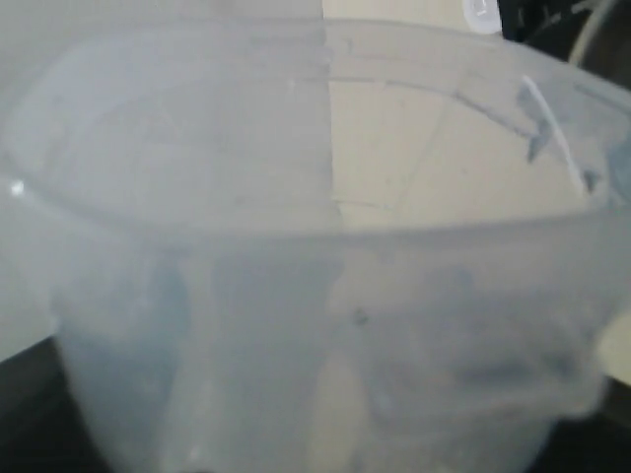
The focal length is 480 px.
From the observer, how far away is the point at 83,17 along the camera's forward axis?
0.439 metres

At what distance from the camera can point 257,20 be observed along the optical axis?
19.92 inches

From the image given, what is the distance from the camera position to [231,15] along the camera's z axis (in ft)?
1.625
